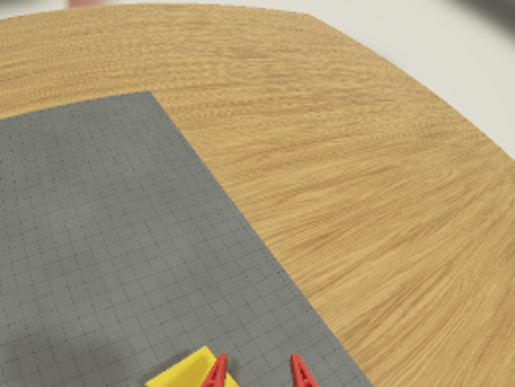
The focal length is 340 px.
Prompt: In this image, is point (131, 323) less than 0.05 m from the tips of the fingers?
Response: no

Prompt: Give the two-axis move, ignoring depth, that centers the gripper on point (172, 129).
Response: left 0.094 m, then up 0.130 m

